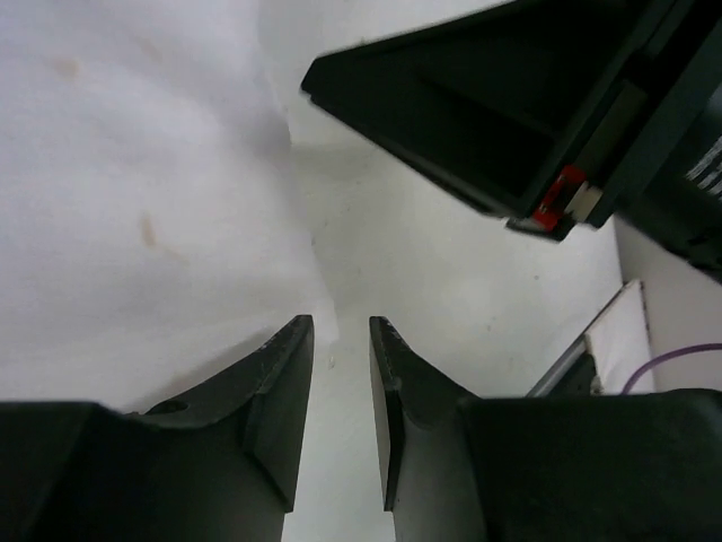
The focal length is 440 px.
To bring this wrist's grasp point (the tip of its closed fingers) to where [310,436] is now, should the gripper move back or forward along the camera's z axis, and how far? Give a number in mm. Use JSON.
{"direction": "forward", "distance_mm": 60}

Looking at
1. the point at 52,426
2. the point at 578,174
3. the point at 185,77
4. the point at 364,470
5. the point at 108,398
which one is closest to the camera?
the point at 52,426

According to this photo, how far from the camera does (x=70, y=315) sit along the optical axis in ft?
0.472

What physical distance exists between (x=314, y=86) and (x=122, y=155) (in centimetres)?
7.6

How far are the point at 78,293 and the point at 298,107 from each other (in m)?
0.127

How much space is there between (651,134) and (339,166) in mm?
143

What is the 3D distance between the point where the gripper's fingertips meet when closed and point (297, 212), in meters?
0.078

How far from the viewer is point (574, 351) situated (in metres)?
0.428

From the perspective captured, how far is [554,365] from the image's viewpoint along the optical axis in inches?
15.66

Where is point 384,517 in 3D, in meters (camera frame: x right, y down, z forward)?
(0.017, 0.133, 0.241)

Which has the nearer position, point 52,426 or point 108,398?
point 52,426

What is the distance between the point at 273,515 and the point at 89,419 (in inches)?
2.58

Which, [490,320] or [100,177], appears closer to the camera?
[100,177]

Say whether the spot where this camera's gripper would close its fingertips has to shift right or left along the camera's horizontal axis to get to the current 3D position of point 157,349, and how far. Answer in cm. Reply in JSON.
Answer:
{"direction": "left", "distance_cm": 6.8}

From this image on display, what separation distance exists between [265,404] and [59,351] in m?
0.100

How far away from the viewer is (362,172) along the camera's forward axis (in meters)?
0.239

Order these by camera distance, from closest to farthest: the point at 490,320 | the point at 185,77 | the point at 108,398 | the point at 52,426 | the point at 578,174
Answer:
the point at 52,426
the point at 578,174
the point at 108,398
the point at 185,77
the point at 490,320

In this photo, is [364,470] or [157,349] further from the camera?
[364,470]

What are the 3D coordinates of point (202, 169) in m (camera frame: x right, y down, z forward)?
(-0.061, -0.043, 0.177)

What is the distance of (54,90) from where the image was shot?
0.468ft

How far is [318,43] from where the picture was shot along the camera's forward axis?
221mm

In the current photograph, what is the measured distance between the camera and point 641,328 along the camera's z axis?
56.8cm

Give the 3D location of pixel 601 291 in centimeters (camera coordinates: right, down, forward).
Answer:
(28.0, 1.6, 49.0)

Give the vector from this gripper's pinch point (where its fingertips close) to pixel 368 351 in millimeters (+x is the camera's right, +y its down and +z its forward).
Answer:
(13, 23, 88)

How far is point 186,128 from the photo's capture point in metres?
0.173

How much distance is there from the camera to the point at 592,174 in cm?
12.4

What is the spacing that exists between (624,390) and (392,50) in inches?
20.20
